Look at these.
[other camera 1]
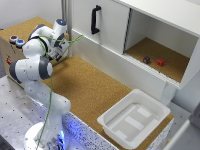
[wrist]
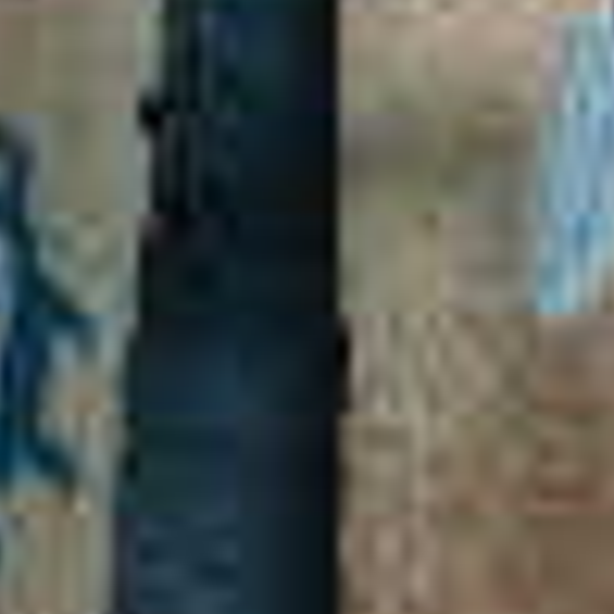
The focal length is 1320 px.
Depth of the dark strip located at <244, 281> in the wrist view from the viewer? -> about 18.7 cm
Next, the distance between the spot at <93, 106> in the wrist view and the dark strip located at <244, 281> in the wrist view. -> about 12.5 cm
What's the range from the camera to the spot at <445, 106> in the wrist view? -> about 34.4 cm
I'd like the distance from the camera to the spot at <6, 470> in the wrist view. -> about 24.9 cm
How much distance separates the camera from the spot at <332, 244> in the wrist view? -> about 19.9 cm
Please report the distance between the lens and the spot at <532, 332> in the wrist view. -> about 31.6 cm
